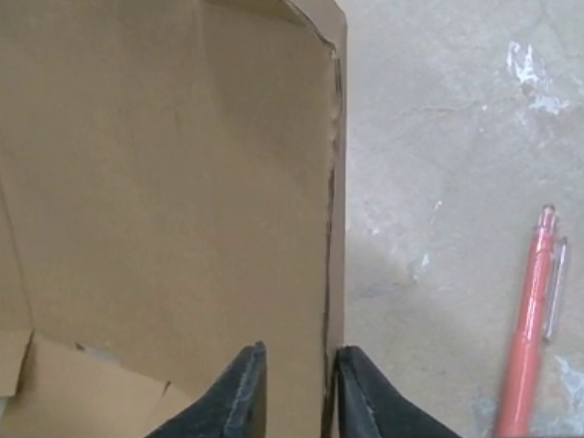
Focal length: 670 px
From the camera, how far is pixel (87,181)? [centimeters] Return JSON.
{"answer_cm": 29.2}
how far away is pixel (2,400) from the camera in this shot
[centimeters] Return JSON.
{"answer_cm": 34.9}
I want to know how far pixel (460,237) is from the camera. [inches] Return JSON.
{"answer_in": 12.0}
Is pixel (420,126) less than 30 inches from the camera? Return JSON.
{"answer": true}
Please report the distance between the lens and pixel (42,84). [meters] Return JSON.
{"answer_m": 0.279}
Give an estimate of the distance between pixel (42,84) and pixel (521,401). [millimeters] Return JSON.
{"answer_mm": 234}
